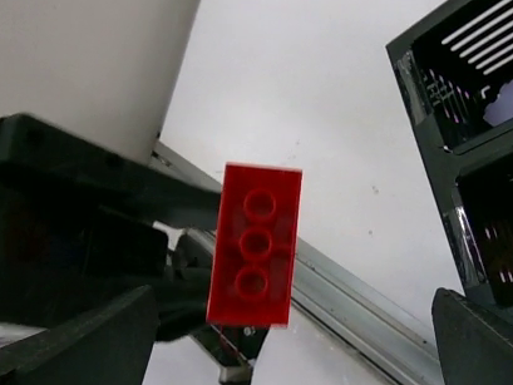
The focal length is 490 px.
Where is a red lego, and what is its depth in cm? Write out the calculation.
Location: (257, 220)
Opposite edges: (247, 324), (262, 167)
Apparent size = √((262 − 247)² + (324 − 167)²) = 158 px
True size ≈ 6.2 cm
Depth = focal length × true size ÷ apparent size = 490 × 6.2 ÷ 158 = 19.2 cm
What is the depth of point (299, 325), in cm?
51.4
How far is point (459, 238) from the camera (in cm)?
27.1
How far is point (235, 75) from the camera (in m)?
0.61
